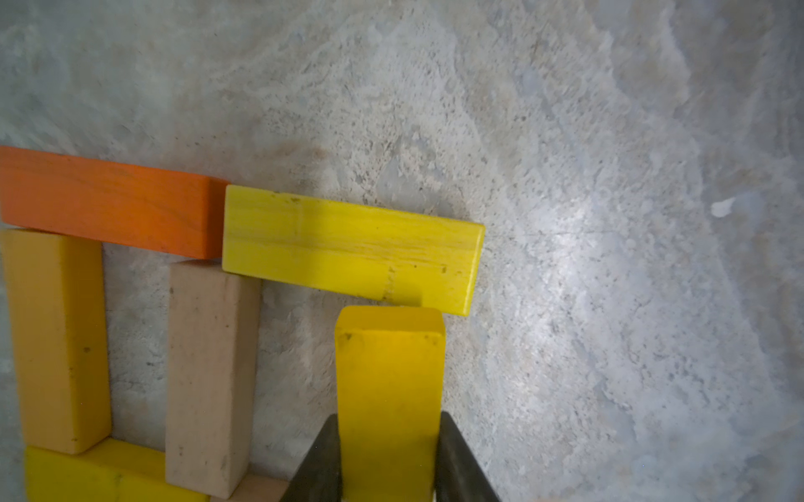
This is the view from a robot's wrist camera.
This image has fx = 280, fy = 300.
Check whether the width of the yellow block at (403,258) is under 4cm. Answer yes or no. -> Yes
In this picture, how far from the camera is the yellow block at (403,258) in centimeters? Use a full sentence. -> The photo places the yellow block at (403,258) at a depth of 9.0cm.
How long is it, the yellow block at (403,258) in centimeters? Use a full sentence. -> The longest side of the yellow block at (403,258) is approximately 8.5cm.
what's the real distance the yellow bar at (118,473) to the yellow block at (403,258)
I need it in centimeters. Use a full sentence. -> The distance separating the yellow bar at (118,473) and the yellow block at (403,258) is roughly 14.9cm.
